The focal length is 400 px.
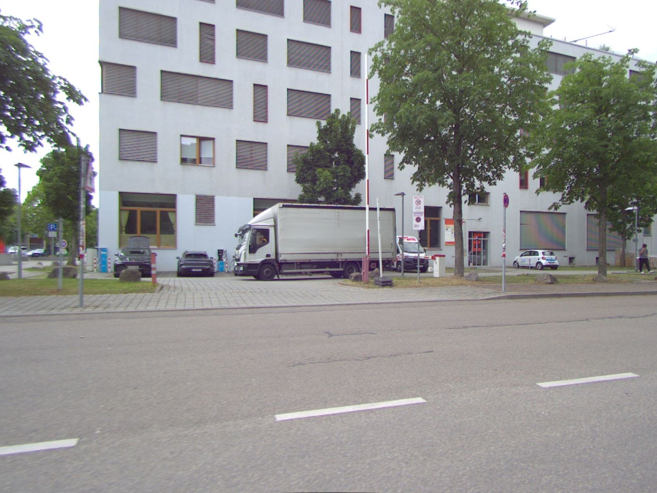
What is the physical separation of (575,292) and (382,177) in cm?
2064

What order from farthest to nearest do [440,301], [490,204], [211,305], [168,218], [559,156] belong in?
[490,204] → [168,218] → [559,156] → [440,301] → [211,305]

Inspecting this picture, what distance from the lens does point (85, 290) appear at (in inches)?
411

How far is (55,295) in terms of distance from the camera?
9.63 meters

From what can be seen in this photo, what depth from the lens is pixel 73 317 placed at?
24.3 feet

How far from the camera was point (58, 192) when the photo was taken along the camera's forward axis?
30.7 m

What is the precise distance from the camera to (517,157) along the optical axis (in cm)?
1550

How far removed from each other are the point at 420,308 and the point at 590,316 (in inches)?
141

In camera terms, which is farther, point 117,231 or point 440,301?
point 117,231

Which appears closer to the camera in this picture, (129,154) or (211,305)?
(211,305)

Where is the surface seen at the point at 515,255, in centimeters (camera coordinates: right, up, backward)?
(1586, -74, -3412)

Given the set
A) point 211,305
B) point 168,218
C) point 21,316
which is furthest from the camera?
point 168,218

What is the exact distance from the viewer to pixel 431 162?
57.7 feet

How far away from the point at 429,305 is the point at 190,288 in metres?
6.63

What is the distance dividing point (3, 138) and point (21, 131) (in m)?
1.01

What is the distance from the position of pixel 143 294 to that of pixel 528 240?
117 ft

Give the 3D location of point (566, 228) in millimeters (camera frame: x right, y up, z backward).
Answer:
(23045, 1700, -38783)

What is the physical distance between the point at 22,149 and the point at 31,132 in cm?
57

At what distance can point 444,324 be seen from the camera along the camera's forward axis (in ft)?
24.1

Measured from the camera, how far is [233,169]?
91.8 ft

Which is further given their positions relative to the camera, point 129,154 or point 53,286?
point 129,154

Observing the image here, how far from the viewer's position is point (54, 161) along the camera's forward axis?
1252 inches

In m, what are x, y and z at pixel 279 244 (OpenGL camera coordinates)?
(-2.25, 0.08, -18.61)
